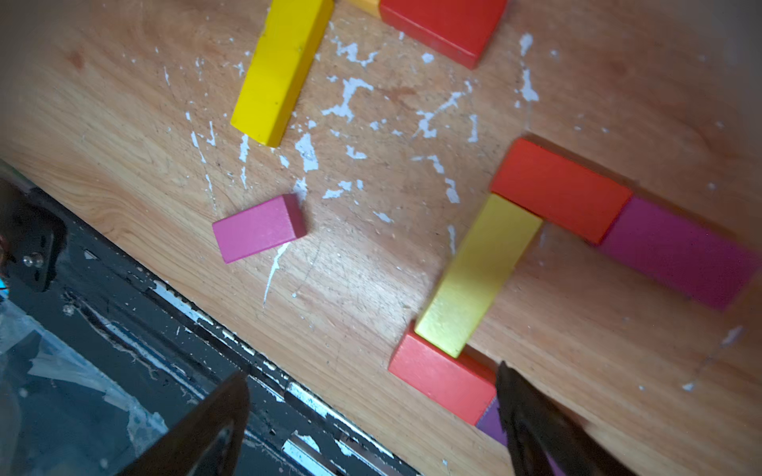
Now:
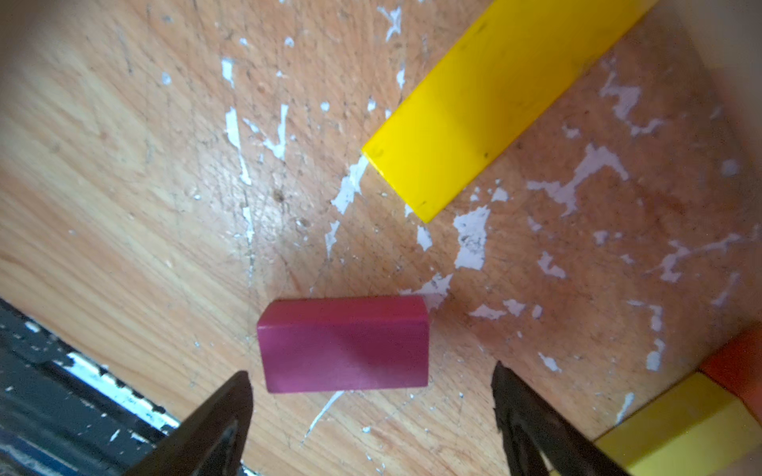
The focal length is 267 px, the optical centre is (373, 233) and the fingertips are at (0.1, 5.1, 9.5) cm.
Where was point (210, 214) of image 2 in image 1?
[194, 182]
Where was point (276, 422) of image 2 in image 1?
[246, 300]
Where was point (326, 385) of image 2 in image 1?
[247, 249]
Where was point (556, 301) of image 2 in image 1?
[367, 174]
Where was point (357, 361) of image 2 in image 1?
[257, 230]
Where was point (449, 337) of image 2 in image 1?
[317, 216]
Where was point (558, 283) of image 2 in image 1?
[363, 162]
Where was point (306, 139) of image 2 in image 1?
[222, 132]
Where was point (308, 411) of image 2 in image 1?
[260, 288]
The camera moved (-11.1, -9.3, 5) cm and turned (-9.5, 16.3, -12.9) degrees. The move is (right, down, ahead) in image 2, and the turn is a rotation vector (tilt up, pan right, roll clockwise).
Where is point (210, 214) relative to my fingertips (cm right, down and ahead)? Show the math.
Same point in image 1: (194, 182)
Lens distortion: small
With the camera's turn undone = (194, 182) rotated by (9.5, -16.3, 12.9) degrees = (63, 46)
Disparity in y = 46 - 214 = -168 px
Pixels from centre = 46 - 233 = -187 px
Depth = (focal length * move down - pixels from centre * move ahead) / disparity = (267 * (-9.3) - (-187) * 5) / (-168) = (-2483.1 - (-935)) / (-168) = -1548.1 / (-168) = 9.2 cm
Right of the camera = (x - centre x) * depth / focal length = (210 - 373) * 9.2 / 267 = -5.6 cm
Down from the camera = (y - centre y) * depth / focal length = (214 - 233) * 9.2 / 267 = -0.7 cm
Offset = (right, down, depth) - fingertips = (-5.6, -0.7, 9.2) - (0.1, 5.1, 9.5) = (-5.7, -5.8, -0.3) cm
Between the fingers? no
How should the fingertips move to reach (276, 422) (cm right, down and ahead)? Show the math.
Same point in image 1: (246, 300)
Lens distortion: small
With the camera's turn undone = (246, 300) rotated by (9.5, -16.3, 12.9) degrees = (130, 219)
Disparity in y = 219 - 422 = -203 px
Pixels from centre = 219 - 233 = -14 px
Depth = (focal length * move down - pixels from centre * move ahead) / disparity = (267 * (-9.3) - (-14) * 5) / (-203) = (-2483.1 - (-70)) / (-203) = -2413.1 / (-203) = 11.9 cm
Right of the camera ~ -4.3 cm
Down from the camera ~ 7.9 cm
Offset = (right, down, depth) - fingertips = (-4.3, 7.9, 11.9) - (0.1, 5.1, 9.5) = (-4.4, 2.8, 2.4) cm
Between the fingers? no
